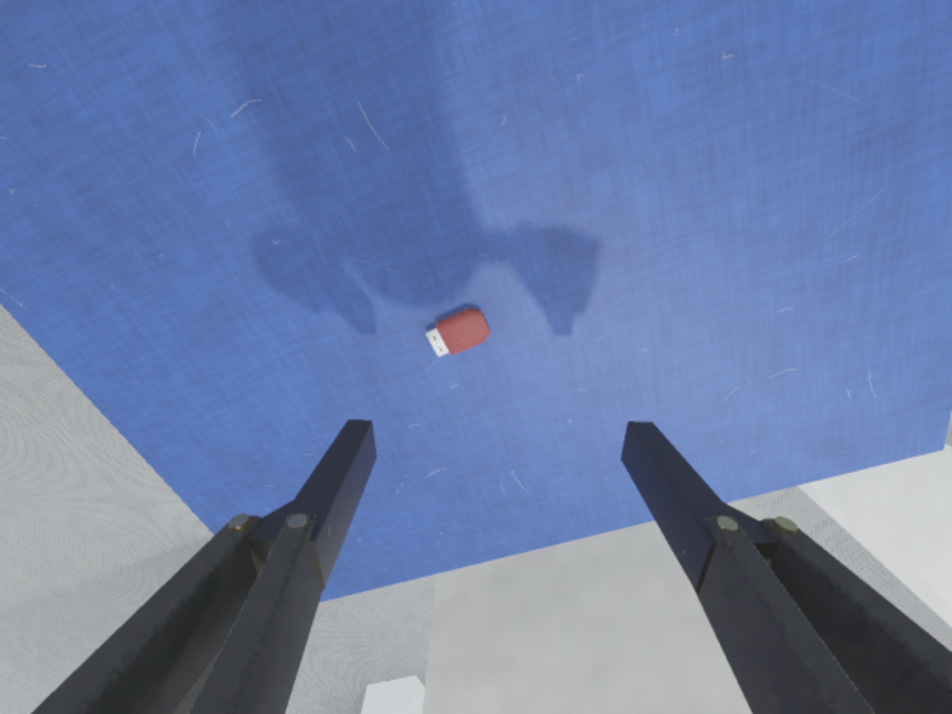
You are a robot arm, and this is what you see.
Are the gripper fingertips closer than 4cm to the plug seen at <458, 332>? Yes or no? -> no
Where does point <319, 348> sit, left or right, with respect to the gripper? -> left
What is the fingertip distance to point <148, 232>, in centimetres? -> about 21.3cm
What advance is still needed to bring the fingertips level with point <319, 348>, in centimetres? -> about 8.3cm
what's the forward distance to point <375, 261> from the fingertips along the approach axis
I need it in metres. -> about 0.081m
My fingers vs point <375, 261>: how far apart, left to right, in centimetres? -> left: 6.4cm
